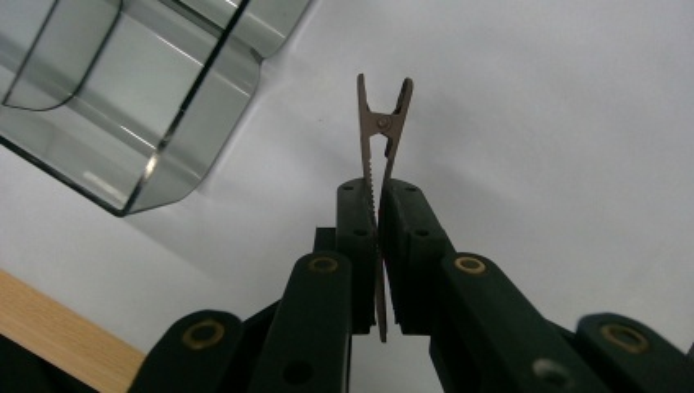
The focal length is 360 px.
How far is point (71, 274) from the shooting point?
0.483 ft

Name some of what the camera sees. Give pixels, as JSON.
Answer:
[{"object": "metal clip", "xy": [382, 123]}]

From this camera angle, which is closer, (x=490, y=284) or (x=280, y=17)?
(x=490, y=284)

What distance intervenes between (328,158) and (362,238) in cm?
6.9

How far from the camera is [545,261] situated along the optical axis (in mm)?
142

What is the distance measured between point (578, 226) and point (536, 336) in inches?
4.32

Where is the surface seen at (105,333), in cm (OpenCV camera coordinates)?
(-10.2, 5.8, 15.0)

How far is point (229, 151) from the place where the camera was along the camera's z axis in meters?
0.14

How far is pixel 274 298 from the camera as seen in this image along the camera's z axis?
14.6cm

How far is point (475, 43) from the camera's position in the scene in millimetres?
134

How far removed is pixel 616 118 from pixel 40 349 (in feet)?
0.83

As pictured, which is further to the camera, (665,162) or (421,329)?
(665,162)

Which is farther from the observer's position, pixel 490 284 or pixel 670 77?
pixel 670 77

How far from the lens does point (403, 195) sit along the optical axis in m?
0.09

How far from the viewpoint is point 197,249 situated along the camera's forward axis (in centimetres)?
14.5

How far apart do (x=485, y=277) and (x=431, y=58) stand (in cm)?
9.7

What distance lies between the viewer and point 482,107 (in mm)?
137

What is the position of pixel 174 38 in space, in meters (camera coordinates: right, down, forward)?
(-0.066, -0.061, 0.137)
